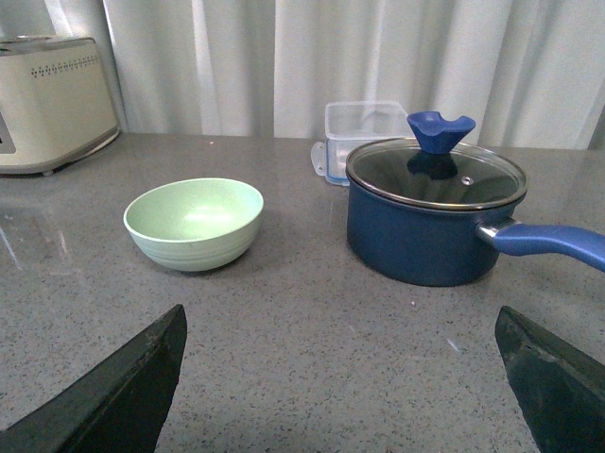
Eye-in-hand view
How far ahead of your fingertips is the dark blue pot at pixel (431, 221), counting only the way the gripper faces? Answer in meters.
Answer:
about 0.197 meters
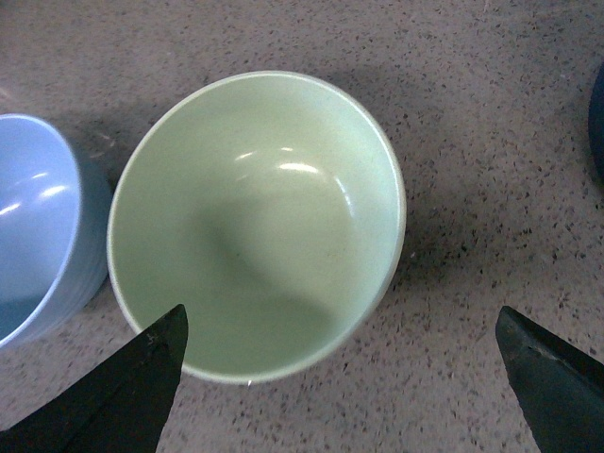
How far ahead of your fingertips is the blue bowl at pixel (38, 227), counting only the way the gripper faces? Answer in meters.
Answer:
about 0.144 meters
